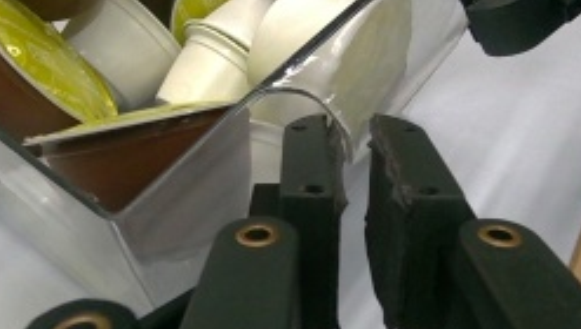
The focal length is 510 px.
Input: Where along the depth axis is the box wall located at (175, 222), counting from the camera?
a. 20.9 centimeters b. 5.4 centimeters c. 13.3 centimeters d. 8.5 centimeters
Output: d
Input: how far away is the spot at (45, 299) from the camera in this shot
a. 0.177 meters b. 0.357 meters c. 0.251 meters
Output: a
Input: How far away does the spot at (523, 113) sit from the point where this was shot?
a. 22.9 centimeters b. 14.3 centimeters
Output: a
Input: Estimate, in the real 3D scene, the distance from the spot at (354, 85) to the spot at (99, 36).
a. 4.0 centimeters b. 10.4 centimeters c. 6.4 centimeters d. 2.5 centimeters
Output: b
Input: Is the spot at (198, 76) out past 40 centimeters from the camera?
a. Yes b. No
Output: b
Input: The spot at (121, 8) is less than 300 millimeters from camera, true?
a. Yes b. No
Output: a
